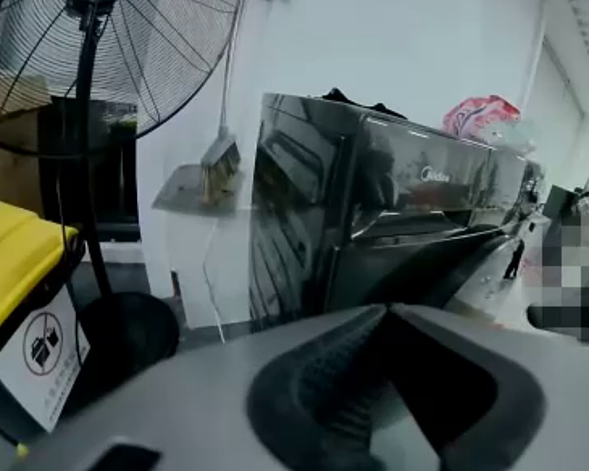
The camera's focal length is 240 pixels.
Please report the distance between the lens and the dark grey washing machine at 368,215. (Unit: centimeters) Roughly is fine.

approx. 23 centimeters

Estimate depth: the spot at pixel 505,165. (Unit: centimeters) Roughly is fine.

approx. 26 centimeters

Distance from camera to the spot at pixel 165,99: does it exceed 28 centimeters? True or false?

true

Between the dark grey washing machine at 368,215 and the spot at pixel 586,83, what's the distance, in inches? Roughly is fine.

approx. 178 inches

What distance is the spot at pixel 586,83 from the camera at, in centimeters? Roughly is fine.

approx. 130 centimeters

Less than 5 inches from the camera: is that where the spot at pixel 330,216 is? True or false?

false

